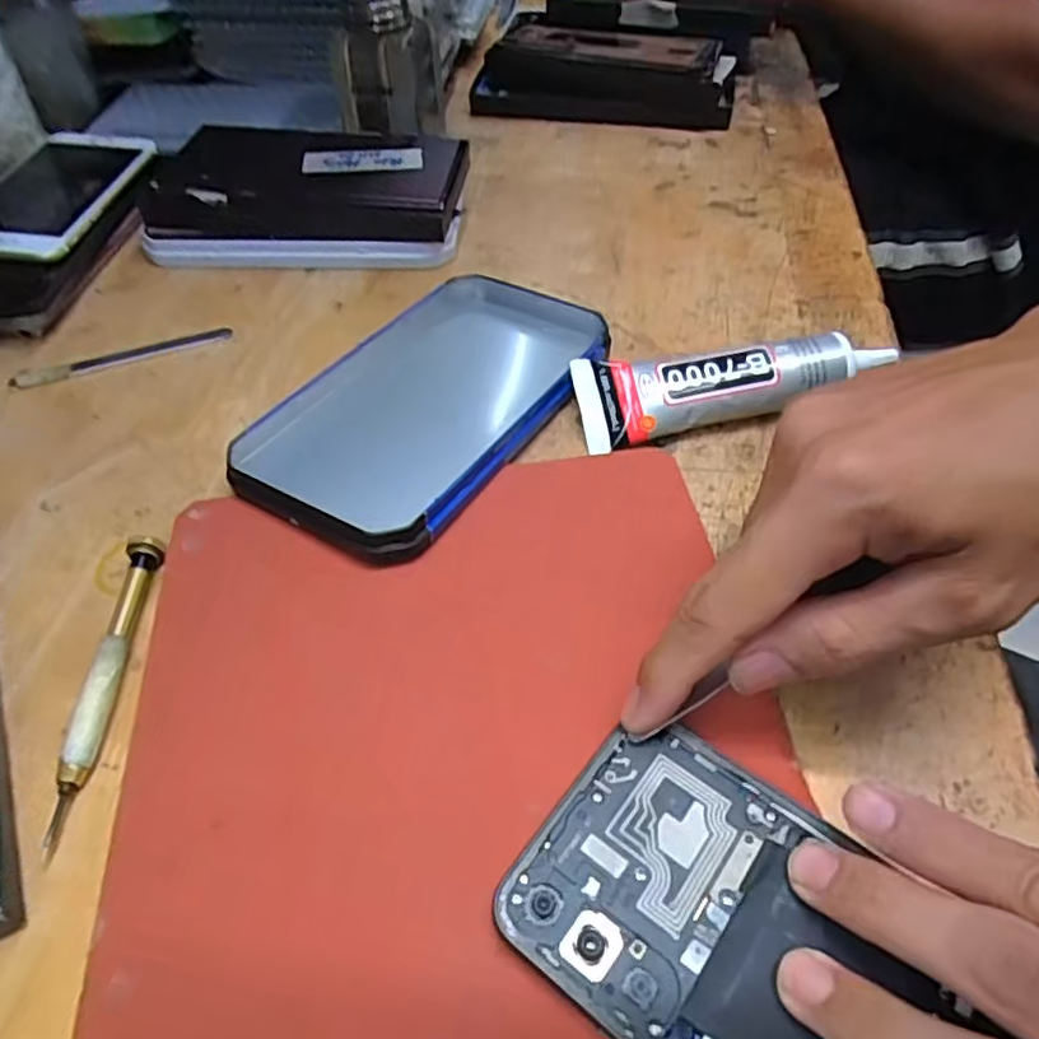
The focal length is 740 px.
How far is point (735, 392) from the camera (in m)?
0.315
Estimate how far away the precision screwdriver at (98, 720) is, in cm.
24.4
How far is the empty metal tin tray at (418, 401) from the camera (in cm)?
32.9
